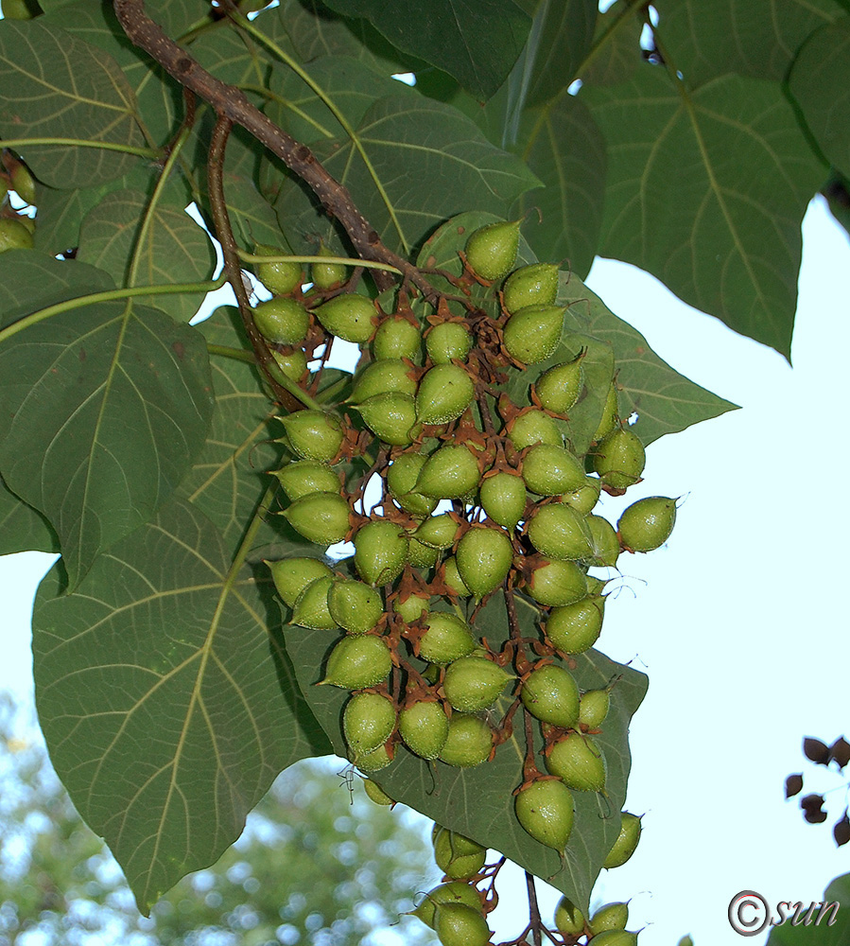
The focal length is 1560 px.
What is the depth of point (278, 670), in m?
0.894
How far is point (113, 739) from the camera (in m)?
0.868
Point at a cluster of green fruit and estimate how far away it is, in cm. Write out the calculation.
Pixel: (470, 539)
Edges: (402, 295), (600, 942)
Span in the image = sqrt((600 - 402)^2 + (942 - 295)^2) = 677 px
Physical span ≈ 31.3 cm
Distance from the camera = focal length * physical span / span in the image = 1560 * 31.3 / 677 = 72.1 cm
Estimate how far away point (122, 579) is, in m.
0.881
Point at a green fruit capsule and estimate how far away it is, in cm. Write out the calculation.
Pixel: (546, 812)
Edges: (533, 781), (562, 850)
Span in the image = sqrt((562 - 533)^2 + (850 - 781)^2) = 75 px
Physical span ≈ 3.5 cm
Distance from the camera = focal length * physical span / span in the image = 1560 * 3.5 / 75 = 72.8 cm
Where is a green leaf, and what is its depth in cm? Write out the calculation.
Pixel: (166, 697)
Edges: (164, 507), (178, 879)
Span in the image = sqrt((178 - 164)^2 + (879 - 507)^2) = 372 px
Physical span ≈ 21.0 cm
Distance from the camera = focal length * physical span / span in the image = 1560 * 21.0 / 372 = 88.1 cm
